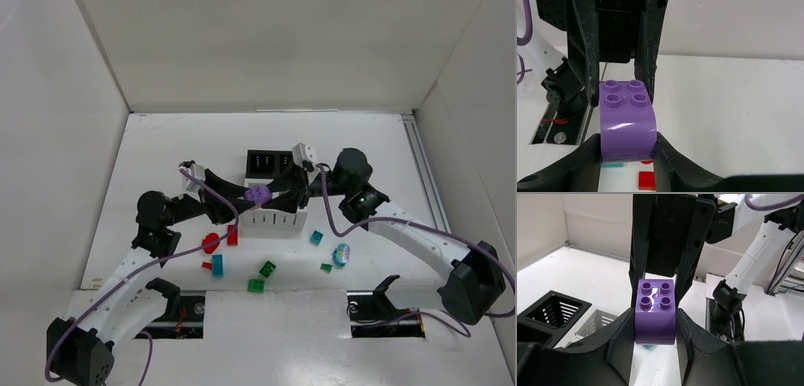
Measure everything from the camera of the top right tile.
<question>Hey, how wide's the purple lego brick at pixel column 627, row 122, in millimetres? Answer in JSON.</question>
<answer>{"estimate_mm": 32}</answer>
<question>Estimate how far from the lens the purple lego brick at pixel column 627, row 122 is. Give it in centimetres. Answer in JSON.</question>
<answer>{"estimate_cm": 12.2}</answer>
